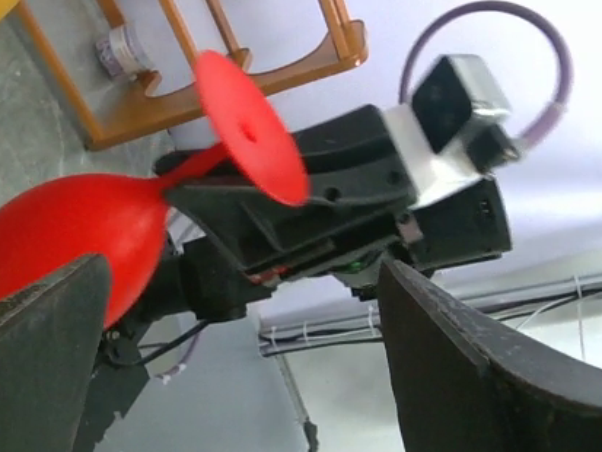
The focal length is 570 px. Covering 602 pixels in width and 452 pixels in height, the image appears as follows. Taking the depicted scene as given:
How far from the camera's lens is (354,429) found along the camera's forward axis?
1141mm

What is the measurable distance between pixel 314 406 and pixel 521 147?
36.42 inches

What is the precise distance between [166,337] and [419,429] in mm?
586

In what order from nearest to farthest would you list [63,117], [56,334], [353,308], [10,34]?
[56,334], [10,34], [63,117], [353,308]

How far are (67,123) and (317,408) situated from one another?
776 mm

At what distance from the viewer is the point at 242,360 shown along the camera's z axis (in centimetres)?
86.3

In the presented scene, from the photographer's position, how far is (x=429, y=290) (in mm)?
125

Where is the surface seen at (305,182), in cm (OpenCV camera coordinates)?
(0.2, -2.0, 26.3)

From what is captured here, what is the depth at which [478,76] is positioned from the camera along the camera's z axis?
0.958 feet

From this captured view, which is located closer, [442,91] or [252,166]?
[252,166]

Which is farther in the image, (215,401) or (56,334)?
(215,401)

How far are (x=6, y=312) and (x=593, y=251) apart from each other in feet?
3.065

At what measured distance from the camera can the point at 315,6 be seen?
2.477ft

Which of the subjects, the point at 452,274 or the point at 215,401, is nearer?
the point at 215,401

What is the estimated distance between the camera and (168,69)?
0.702m

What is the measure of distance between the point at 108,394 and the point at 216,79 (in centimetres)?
40.6

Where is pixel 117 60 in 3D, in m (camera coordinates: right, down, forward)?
(-0.213, -0.192, 0.640)

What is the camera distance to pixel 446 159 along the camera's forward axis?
12.15 inches

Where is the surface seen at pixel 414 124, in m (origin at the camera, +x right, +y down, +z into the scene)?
(0.063, -0.057, 0.319)

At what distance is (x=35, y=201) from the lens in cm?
24.2

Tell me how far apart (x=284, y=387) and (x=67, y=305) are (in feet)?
3.051

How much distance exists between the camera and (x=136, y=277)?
0.851ft

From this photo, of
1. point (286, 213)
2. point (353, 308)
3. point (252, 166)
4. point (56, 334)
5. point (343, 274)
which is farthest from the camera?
point (353, 308)
